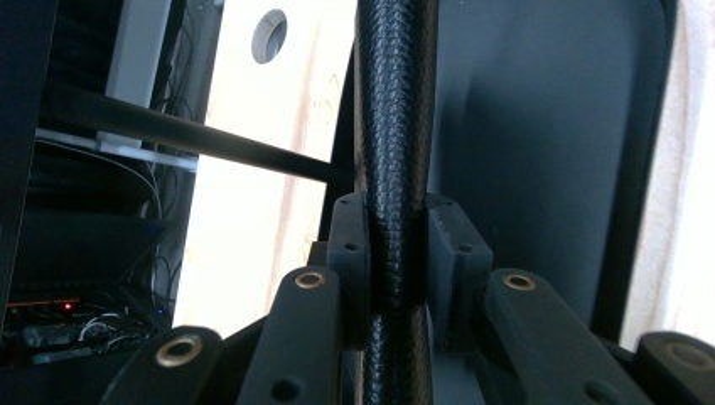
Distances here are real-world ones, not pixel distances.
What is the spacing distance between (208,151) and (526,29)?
17.2cm

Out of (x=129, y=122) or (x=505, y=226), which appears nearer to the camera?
(x=129, y=122)

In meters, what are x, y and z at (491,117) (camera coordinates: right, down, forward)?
(0.074, -0.047, 0.202)

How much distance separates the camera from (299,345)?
5.6 centimetres

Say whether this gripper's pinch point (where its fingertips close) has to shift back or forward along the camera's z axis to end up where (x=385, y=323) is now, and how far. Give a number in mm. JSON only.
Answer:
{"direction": "back", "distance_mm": 21}

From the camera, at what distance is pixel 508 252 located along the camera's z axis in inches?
7.45

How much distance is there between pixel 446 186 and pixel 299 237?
12.6 centimetres

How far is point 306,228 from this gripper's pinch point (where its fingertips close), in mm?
176

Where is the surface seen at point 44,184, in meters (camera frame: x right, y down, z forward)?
(-1.225, -0.071, 1.420)

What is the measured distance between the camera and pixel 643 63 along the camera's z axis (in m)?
0.160

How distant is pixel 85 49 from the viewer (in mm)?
1438

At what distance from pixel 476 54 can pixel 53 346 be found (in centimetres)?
197.5

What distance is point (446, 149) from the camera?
21.6 cm

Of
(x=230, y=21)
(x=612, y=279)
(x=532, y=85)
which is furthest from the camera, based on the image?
(x=230, y=21)

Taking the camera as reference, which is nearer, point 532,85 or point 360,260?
point 360,260

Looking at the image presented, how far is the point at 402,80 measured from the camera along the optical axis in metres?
0.093

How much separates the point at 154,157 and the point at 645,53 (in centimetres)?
146.8

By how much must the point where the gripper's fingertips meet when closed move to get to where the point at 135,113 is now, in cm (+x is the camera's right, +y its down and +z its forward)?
(-9.3, -4.1, 2.3)

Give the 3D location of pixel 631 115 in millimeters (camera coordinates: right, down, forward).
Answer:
(121, -39, 161)

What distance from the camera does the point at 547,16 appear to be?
0.612 feet

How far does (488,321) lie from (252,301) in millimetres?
275

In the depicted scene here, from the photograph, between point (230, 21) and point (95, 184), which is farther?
point (95, 184)

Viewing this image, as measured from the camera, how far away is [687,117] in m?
0.152

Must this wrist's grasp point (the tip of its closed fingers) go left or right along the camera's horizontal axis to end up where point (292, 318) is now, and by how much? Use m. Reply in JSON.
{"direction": "left", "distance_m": 0.021}

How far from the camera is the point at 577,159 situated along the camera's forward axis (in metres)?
0.172

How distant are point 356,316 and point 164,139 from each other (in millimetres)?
111

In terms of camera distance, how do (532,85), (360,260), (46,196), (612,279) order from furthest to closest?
(46,196) > (532,85) > (612,279) > (360,260)
